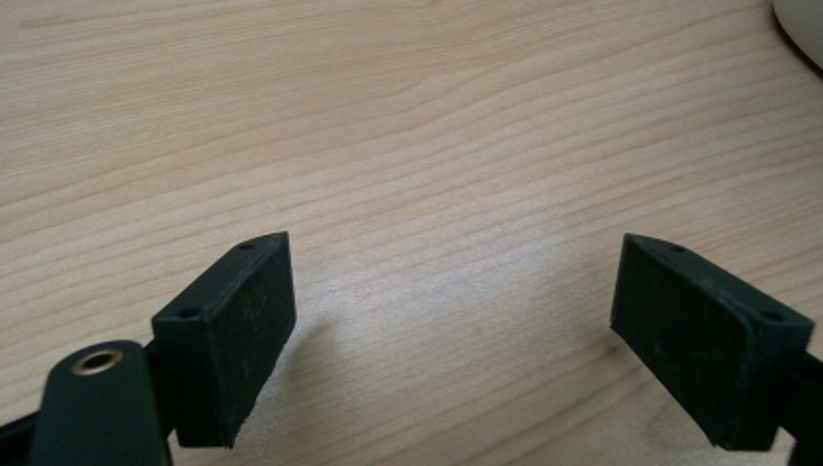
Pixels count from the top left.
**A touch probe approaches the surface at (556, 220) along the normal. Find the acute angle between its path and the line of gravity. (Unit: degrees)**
0

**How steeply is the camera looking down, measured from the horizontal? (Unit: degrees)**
59

